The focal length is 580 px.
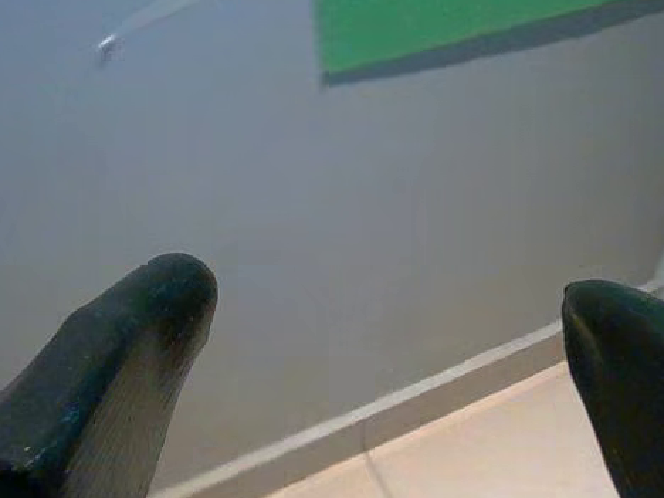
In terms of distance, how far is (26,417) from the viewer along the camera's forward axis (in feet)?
0.199

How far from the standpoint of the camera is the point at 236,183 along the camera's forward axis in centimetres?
53.9

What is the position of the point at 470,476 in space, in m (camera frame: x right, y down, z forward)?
(0.201, 0.330, 0.842)

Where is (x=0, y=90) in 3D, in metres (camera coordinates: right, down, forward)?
(-0.236, -0.114, 0.410)

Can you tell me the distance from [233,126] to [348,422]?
0.530 meters

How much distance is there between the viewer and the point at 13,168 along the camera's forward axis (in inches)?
17.65

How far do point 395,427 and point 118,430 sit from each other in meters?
0.873

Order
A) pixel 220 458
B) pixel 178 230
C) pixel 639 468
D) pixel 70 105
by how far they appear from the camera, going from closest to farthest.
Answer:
pixel 639 468, pixel 70 105, pixel 178 230, pixel 220 458

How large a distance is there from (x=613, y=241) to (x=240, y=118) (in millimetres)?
634

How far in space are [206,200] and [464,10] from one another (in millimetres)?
292

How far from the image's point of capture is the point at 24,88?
41.6 cm

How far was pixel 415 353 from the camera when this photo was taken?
85.1 centimetres

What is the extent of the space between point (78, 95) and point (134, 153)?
2.54 inches

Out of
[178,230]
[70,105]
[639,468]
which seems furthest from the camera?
[178,230]

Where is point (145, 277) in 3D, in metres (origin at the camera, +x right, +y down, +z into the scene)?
(-0.029, 0.004, 0.092)

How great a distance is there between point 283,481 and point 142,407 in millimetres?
859

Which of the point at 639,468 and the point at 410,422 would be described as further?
the point at 410,422

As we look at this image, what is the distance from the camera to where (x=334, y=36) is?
1.584ft

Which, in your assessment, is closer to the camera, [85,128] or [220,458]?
[85,128]

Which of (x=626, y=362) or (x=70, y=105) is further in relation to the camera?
(x=70, y=105)

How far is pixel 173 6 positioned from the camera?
420 millimetres

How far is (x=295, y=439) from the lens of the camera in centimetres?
85.4

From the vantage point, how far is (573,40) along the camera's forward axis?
594 millimetres
